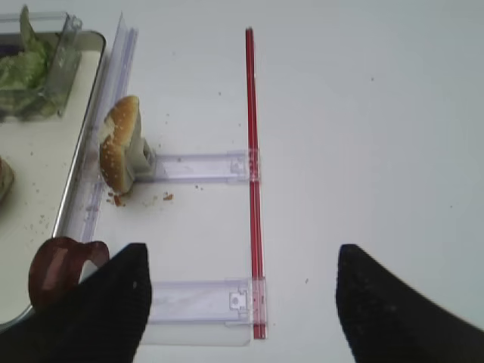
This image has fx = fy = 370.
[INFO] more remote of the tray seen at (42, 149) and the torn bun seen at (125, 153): tray
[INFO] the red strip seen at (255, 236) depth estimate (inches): 14
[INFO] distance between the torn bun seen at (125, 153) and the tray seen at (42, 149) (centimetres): 15
